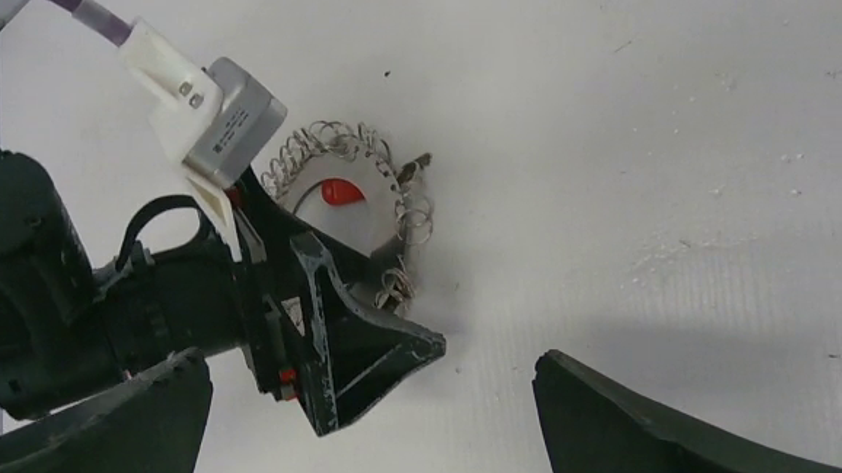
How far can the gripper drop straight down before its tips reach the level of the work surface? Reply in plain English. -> The tips are 0.181 m up.
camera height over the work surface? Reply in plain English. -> It's 0.300 m up.
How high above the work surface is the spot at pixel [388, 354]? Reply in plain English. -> Its height is 0.070 m.
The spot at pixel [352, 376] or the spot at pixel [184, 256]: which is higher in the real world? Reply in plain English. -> The spot at pixel [184, 256] is higher.
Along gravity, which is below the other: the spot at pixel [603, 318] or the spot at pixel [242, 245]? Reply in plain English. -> The spot at pixel [603, 318] is lower.
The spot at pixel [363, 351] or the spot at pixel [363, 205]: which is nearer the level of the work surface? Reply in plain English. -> It's the spot at pixel [363, 205].
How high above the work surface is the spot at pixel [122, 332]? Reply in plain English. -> Its height is 0.171 m.
